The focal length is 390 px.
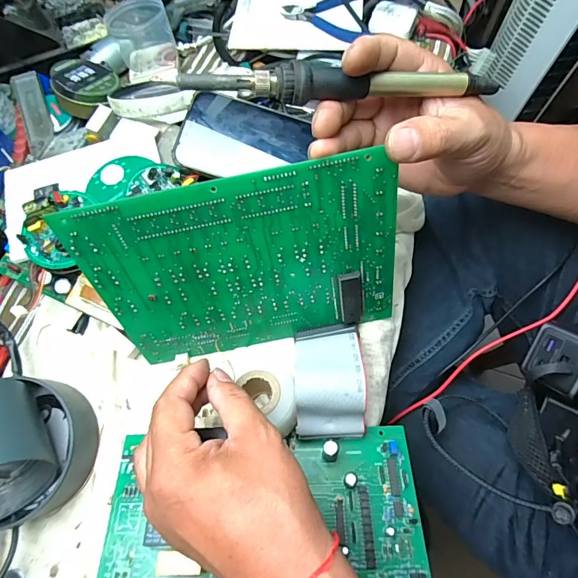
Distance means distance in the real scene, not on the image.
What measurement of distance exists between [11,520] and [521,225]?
502mm

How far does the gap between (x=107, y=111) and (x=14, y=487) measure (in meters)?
0.337

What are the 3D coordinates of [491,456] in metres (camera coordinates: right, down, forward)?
(0.212, 0.175, 0.405)

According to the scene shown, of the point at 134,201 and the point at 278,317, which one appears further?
the point at 278,317

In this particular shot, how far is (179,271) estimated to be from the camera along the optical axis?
275 mm

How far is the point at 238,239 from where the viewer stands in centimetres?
26.2

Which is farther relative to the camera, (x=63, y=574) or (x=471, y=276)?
(x=471, y=276)

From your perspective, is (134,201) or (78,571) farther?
(78,571)

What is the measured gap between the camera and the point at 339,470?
0.302m

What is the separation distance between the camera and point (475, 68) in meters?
0.503

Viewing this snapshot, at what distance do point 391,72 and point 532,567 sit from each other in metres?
0.447

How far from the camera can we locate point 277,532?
0.186m

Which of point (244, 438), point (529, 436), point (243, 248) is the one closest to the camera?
point (244, 438)

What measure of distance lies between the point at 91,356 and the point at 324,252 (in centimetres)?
23.4

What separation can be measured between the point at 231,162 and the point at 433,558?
93.7 cm

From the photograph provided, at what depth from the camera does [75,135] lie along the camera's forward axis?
1.325 feet

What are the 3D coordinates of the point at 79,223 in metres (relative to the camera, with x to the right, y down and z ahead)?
(-0.129, -0.041, 0.239)

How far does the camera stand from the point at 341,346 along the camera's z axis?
306 mm

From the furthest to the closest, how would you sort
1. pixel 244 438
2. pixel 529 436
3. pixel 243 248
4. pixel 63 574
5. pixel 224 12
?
pixel 224 12 → pixel 529 436 → pixel 63 574 → pixel 243 248 → pixel 244 438

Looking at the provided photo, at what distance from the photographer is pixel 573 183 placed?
0.981 feet

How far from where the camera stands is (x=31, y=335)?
0.348 metres

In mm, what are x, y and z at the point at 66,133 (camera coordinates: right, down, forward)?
(-233, -163, 406)

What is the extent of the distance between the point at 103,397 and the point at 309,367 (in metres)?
0.187
